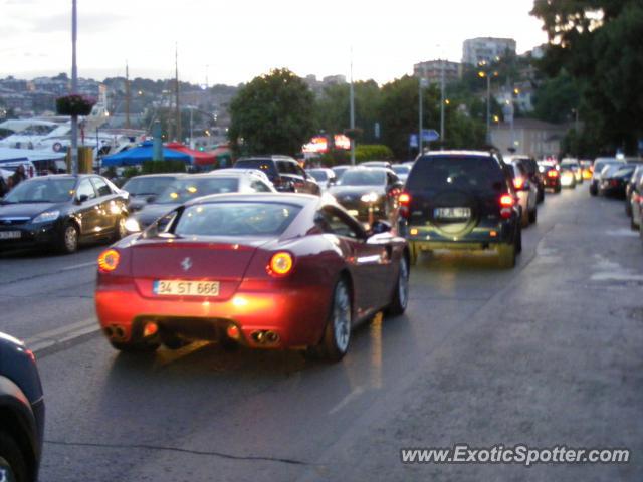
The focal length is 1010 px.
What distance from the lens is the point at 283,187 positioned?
30.4m

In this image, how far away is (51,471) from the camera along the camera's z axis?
5.54 meters

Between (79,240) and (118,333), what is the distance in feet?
40.6

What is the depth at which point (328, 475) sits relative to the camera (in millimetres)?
5492

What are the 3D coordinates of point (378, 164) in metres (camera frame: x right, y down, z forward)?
(2.38, -3.22, 42.25)

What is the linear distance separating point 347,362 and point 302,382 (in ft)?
2.69

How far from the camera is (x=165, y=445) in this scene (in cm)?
604

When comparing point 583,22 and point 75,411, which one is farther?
point 583,22

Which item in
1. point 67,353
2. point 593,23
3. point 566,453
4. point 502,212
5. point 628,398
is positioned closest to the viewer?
point 566,453

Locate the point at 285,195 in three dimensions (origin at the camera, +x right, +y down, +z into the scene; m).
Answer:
(-0.32, -0.41, 9.09)

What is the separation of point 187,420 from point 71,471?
1182mm

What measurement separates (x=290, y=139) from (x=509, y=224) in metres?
42.4

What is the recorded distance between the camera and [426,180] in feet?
52.5

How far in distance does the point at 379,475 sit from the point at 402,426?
96 centimetres

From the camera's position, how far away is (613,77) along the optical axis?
4622cm

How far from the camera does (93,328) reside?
10008 mm

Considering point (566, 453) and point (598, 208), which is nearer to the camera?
point (566, 453)

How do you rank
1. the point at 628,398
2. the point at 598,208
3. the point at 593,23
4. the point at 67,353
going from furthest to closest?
the point at 593,23, the point at 598,208, the point at 67,353, the point at 628,398

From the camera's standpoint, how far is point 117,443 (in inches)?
239

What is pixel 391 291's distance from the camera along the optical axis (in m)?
10.4

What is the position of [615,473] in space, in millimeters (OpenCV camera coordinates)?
(1617, 1280, 5555)

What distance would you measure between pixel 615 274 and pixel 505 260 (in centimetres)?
176

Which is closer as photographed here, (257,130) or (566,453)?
(566,453)
